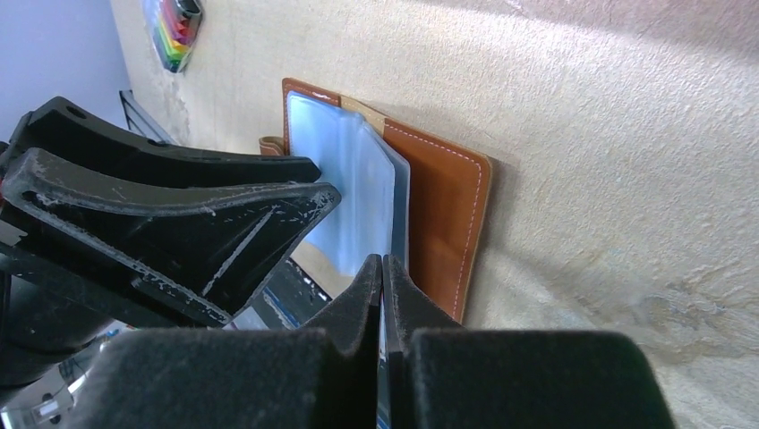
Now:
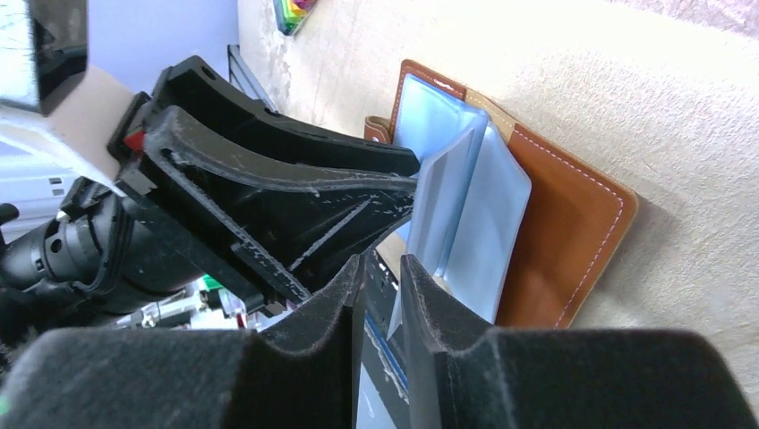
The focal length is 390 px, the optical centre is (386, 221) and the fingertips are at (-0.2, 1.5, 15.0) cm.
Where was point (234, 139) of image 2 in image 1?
[112, 173]
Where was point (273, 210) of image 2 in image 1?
[172, 238]
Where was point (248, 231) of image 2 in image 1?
[145, 262]
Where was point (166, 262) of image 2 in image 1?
[61, 314]
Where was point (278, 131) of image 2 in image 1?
[167, 160]
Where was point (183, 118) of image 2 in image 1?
[45, 158]
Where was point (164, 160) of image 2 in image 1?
[28, 203]
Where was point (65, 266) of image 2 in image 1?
out of view
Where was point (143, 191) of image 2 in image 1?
[12, 241]
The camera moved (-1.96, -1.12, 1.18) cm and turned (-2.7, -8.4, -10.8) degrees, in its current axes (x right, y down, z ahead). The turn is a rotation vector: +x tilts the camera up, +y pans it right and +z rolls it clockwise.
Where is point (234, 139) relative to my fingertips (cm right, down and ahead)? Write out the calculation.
In image 1: (112, 173)
Lens distortion: small
With the camera's turn undone = (112, 173) rotated by (2.7, 8.4, 10.8) degrees = (202, 117)
Shift in x = 202 - 234 = -32 px
Pixels from centre = 202 - 386 = -184 px
Depth = (focal length · move right - pixels from centre · move ahead) / shift = (390 · (-1.96) - (-184) · 1.18) / (-32) = (-764.4 - (-217.12)) / (-32) = -547.28 / (-32) = 17.1 cm
Right of the camera = (x - centre x) · depth / focal length = (234 - 386) · 17.1 / 390 = -6.7 cm
Down from the camera = (y - centre y) · depth / focal length = (139 - 221) · 17.1 / 390 = -3.6 cm
From the fingertips = (right, down, depth) - fingertips = (-6.7, -3.6, 17.1) - (-0.2, 1.5, 15.0) = (-6.5, -5.1, 2.1) cm
Is that point where the fingertips would close? no
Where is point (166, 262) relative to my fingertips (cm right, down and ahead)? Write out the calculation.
In image 1: (61, 314)
Lens distortion: small
With the camera's turn undone = (61, 314) rotated by (2.7, 8.4, 10.8) degrees = (141, 236)
Shift in y = 236 - 262 = -26 px
Pixels from centre = 236 - 221 = 15 px
Depth = (focal length · move down - pixels from centre · move ahead) / shift = (390 · (-1.12) - 15 · 1.18) / (-26) = (-436.8 - 17.7) / (-26) = -454.5 / (-26) = 17.5 cm
Right of the camera = (x - centre x) · depth / focal length = (166 - 386) · 17.5 / 390 = -9.9 cm
Down from the camera = (y - centre y) · depth / focal length = (262 - 221) · 17.5 / 390 = 1.8 cm
From the fingertips = (right, down, depth) - fingertips = (-9.9, 1.8, 17.5) - (-0.2, 1.5, 15.0) = (-9.7, 0.3, 2.5) cm
Is that point where the fingertips would close? no
